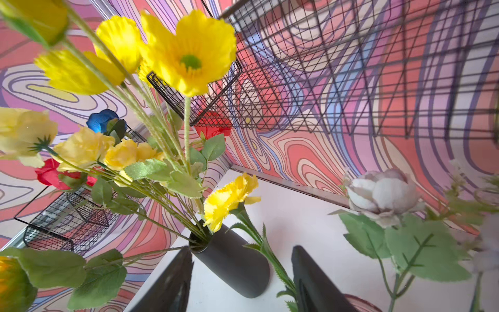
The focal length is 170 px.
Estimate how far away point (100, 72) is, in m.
0.100
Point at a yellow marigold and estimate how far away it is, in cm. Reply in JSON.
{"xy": [82, 150], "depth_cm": 20.5}
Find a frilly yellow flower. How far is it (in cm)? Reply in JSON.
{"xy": [222, 200], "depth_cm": 17.5}
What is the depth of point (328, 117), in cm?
35.0
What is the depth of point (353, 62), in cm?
25.6
